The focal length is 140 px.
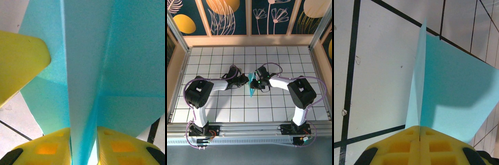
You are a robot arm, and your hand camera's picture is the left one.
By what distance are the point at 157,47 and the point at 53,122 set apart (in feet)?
0.339

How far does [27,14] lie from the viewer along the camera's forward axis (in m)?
0.128

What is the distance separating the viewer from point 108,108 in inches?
3.99

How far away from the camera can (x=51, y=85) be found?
0.407 ft

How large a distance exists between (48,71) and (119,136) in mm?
83

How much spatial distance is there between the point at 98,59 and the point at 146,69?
1.20 inches

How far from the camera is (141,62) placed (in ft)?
0.280

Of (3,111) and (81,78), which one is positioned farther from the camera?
(3,111)

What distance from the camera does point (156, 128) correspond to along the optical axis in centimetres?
9.0

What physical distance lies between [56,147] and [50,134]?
0.048 ft

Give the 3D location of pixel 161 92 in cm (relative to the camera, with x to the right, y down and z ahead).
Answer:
(4.9, 0.6, 8.4)

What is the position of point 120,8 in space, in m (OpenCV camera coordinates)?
(0.024, -0.046, 0.085)

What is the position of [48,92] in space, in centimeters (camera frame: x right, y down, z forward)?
(-3.1, 0.9, 12.6)

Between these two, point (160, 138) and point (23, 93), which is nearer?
point (160, 138)

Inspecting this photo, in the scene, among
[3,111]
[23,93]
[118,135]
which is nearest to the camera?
[118,135]

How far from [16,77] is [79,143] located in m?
0.060

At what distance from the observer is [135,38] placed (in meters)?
0.084

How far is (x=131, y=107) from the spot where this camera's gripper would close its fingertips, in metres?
0.038

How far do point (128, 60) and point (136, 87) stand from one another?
1.9cm

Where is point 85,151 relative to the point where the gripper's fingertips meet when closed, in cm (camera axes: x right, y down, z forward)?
(0.2, 1.6, 0.8)

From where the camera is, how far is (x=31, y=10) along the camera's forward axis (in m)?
0.125

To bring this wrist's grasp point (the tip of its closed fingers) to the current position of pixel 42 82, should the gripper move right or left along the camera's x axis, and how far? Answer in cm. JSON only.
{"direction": "left", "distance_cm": 3.9}

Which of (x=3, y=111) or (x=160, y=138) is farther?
(x=3, y=111)

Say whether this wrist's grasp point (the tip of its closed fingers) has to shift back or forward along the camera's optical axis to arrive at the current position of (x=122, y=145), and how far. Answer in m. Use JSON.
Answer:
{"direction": "back", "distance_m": 0.023}

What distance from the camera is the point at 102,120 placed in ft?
0.347

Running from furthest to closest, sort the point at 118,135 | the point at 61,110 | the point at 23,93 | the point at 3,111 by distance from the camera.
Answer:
the point at 3,111 > the point at 23,93 > the point at 61,110 > the point at 118,135

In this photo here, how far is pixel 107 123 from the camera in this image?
10.5cm
